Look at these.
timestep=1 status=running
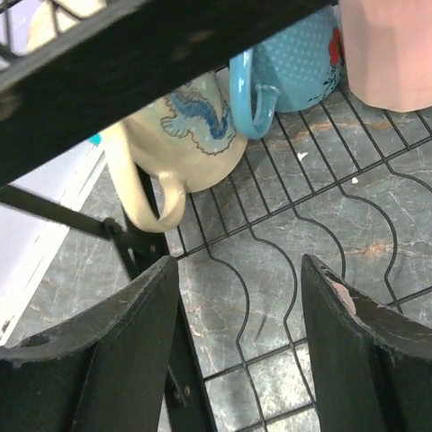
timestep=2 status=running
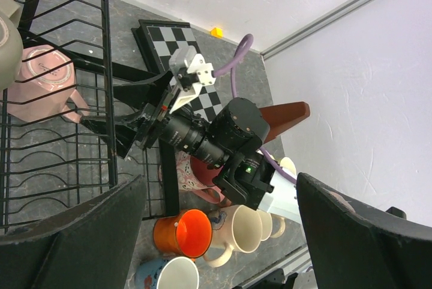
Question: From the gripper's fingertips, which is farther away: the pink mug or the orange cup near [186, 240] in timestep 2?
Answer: the orange cup

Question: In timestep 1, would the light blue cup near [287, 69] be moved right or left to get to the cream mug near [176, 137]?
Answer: left

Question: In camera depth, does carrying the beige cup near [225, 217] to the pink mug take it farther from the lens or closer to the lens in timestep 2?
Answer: closer

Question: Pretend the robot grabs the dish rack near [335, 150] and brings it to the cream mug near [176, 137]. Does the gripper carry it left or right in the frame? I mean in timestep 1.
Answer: left

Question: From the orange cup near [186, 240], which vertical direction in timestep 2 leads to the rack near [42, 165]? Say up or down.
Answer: up

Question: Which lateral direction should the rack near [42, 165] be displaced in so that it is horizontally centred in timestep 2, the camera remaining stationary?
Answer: right

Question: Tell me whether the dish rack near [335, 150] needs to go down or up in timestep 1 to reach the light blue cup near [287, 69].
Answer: up

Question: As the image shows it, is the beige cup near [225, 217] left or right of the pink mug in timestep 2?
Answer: right

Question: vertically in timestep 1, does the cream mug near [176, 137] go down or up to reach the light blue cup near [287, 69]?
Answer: up

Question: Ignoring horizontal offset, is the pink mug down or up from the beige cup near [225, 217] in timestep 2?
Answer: up

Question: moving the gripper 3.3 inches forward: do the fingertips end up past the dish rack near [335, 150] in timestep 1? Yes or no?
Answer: no

